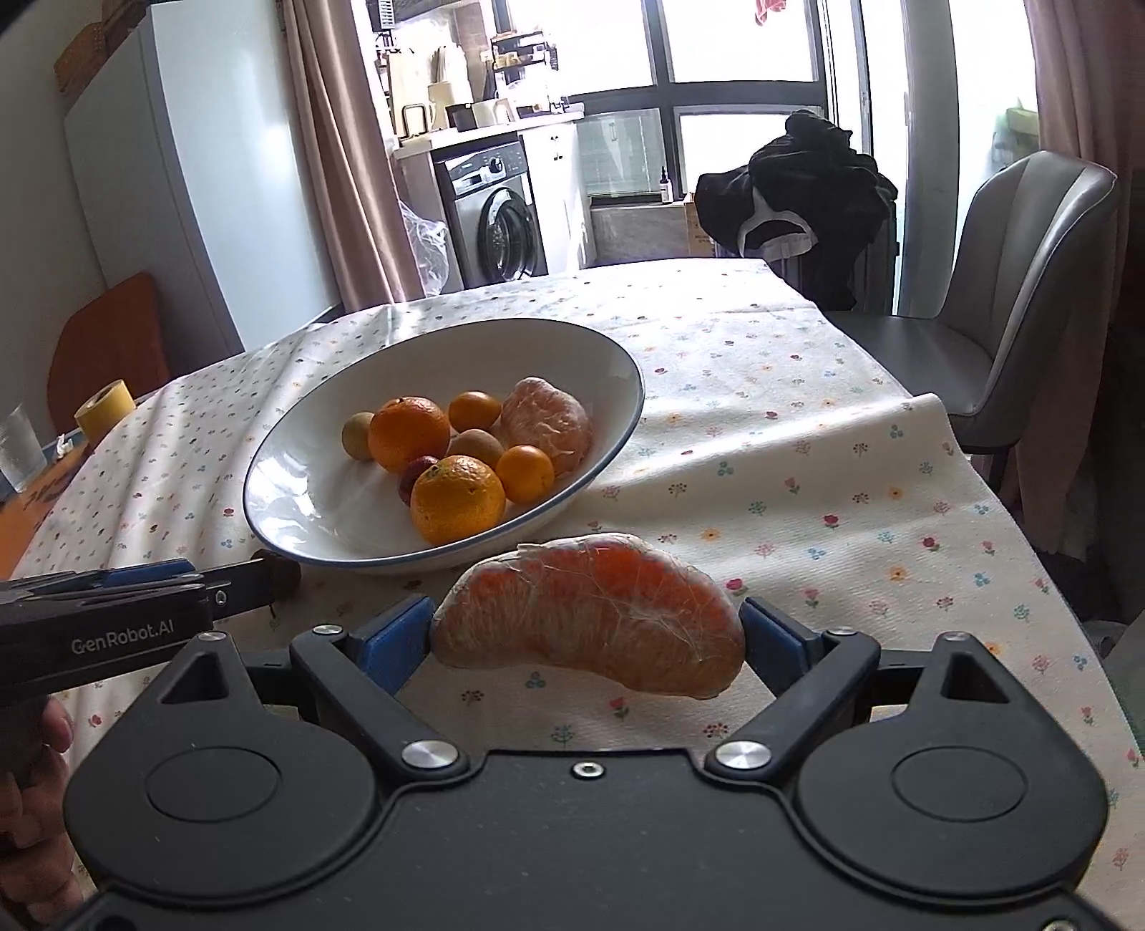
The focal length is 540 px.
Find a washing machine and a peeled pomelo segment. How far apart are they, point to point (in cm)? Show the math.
Washing machine: at (498, 218), depth ≈ 176.3 cm
Peeled pomelo segment: at (590, 616), depth ≈ 12.7 cm
Difference in the image plane ≈ 100.3 cm
Depth difference = 176.3 − 12.7 = 163.6 cm
Distance = √(difference in the image plane² + depth difference²) = √(100.3² + 163.6²) = 191.9 cm
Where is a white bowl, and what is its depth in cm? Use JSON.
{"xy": [308, 502], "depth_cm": 24.8}
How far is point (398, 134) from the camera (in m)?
1.375
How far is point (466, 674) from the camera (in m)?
0.177
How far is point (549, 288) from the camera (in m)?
0.491
